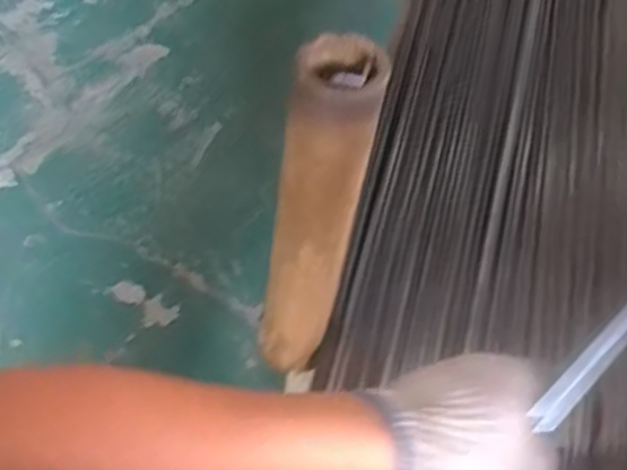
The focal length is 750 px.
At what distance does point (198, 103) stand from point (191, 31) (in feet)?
0.931

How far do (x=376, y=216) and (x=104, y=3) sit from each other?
5.253ft

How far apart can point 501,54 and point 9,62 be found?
4.862ft

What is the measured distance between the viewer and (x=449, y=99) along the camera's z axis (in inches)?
52.75

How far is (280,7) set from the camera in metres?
2.242

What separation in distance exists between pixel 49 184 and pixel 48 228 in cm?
15.2

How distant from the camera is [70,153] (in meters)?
2.052

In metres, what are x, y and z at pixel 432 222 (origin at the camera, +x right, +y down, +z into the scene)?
(0.184, -0.020, 1.184)

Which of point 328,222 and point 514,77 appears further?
point 514,77

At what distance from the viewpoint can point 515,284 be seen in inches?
44.71

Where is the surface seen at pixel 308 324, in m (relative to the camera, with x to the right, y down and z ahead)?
(-0.006, 0.119, 0.996)

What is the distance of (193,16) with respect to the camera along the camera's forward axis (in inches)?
93.17

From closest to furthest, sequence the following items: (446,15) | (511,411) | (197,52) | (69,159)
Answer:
(511,411), (446,15), (69,159), (197,52)

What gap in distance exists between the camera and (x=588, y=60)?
1.438 metres

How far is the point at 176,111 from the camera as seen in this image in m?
2.176

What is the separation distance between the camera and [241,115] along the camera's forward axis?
2.161 metres

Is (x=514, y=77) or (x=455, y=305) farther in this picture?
(x=514, y=77)

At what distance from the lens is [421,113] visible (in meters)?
1.321

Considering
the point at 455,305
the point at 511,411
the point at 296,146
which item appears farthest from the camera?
the point at 455,305

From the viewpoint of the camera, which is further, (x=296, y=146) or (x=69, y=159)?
(x=69, y=159)

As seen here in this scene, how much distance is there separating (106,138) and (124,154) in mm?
82

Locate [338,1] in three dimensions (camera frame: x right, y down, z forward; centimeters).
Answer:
(7.7, -72.7, 235.5)

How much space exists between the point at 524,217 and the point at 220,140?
112.7cm
